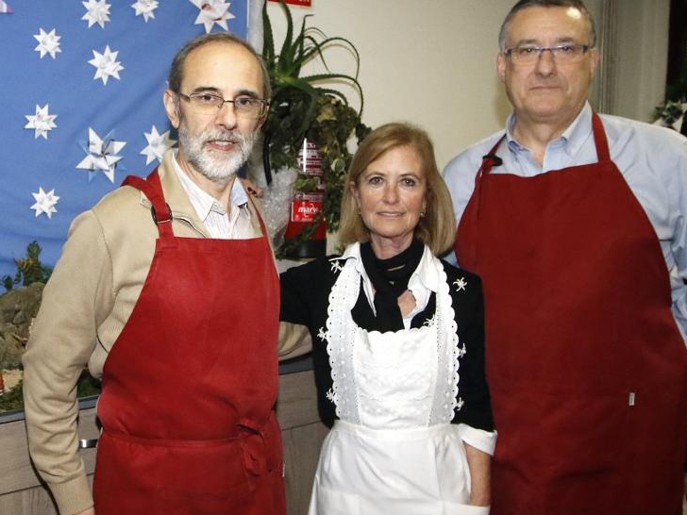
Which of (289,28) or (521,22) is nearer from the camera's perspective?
(521,22)

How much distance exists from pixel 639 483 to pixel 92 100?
1.80 metres

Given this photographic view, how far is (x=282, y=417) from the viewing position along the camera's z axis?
213cm

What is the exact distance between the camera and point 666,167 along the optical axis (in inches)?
74.0

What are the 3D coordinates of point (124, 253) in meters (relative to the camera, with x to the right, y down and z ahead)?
(-0.42, -0.01, 1.48)

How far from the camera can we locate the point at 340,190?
8.07 feet

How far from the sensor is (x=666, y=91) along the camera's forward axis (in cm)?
353

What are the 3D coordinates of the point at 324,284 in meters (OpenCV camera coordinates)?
(-0.05, 0.06, 1.78)

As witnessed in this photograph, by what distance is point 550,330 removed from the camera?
177 centimetres

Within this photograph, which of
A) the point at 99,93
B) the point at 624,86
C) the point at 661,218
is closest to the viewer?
the point at 661,218

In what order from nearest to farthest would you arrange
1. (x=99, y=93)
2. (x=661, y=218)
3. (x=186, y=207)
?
(x=186, y=207) < (x=661, y=218) < (x=99, y=93)

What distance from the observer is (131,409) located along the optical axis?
151cm

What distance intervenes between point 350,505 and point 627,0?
11.6 feet

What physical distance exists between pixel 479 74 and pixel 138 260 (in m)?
2.45

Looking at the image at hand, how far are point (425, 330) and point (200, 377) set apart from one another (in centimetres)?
49

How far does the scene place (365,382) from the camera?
1693mm

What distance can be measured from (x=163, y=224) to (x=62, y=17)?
43.0 inches

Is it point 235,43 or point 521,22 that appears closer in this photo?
point 235,43

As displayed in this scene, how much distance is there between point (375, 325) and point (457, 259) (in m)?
0.36

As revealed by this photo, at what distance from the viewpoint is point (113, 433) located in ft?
5.02

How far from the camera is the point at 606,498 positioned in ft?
5.96

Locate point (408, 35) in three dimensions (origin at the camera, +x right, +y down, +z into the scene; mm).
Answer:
(254, -894, 3273)

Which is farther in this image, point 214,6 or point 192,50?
point 214,6
